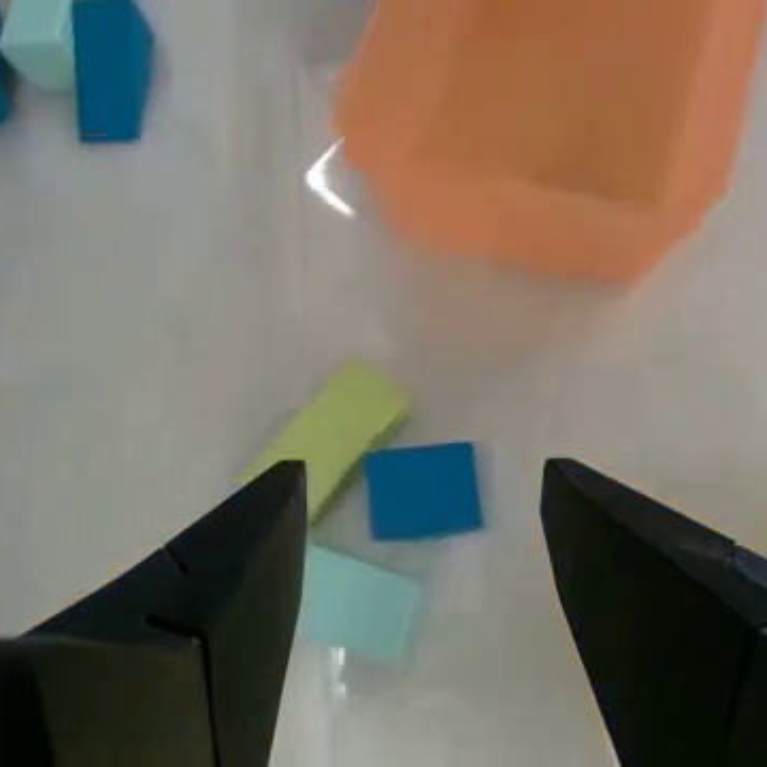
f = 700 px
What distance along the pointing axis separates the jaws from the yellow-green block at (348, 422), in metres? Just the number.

0.134

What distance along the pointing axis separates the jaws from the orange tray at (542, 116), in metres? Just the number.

0.220

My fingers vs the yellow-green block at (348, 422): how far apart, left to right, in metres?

0.021 to the left

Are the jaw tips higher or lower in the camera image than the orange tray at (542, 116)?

lower

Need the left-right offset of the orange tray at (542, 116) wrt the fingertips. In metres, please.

0.059 to the right

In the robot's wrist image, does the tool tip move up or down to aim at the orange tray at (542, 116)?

up

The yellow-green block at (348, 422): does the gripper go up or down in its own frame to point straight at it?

down

